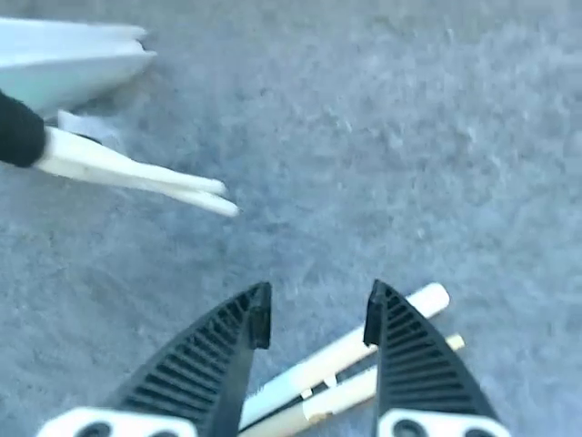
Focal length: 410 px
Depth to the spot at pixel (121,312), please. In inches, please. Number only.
9.1
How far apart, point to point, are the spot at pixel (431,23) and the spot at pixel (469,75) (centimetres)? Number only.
3.4
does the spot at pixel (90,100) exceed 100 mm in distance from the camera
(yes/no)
Yes
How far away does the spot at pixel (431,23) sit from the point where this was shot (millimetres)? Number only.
204
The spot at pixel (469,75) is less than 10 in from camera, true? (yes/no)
Yes
